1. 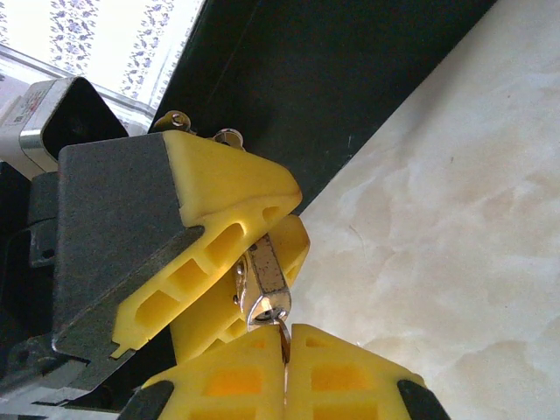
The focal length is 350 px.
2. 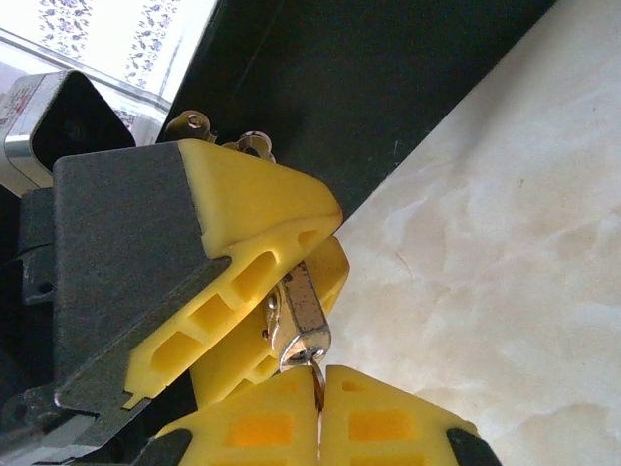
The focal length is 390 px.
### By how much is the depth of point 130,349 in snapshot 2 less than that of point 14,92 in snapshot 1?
611 millimeters.

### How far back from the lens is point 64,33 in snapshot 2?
651 millimeters.

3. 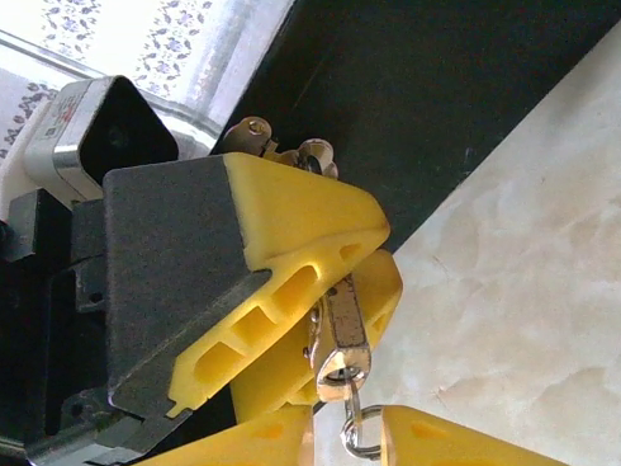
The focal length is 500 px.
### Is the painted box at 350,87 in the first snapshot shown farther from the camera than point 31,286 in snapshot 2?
Yes.

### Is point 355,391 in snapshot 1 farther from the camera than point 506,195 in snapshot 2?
No.

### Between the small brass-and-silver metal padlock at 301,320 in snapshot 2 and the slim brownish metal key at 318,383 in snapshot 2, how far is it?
14 millimeters.

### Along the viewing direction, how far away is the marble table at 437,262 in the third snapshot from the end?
109 millimeters.

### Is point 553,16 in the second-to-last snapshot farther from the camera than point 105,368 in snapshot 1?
Yes.

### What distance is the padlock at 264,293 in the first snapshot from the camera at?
89 millimeters.

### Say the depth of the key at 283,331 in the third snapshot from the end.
85 millimeters.

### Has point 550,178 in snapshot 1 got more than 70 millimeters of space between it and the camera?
Yes.

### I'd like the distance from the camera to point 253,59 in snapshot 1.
105 millimeters.

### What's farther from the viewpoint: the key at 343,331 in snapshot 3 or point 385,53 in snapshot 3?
Point 385,53 in snapshot 3.

